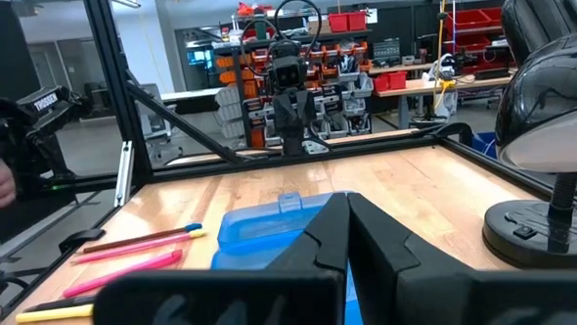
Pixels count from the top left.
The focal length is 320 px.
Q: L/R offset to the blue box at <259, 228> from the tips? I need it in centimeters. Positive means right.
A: -8.1
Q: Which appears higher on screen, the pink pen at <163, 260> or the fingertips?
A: The fingertips.
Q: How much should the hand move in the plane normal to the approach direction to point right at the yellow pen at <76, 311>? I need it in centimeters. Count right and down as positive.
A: -26.8, 22.7
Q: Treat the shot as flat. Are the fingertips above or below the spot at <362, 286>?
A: Above.
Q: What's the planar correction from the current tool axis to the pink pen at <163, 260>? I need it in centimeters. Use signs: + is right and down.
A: -21.0, 22.7
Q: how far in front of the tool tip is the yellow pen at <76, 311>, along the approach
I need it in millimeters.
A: 160
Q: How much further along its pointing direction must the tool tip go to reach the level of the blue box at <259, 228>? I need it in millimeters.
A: 246
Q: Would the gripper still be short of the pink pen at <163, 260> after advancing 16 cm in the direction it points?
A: Yes.
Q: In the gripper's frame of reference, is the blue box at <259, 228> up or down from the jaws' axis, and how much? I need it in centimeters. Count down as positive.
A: 17.9
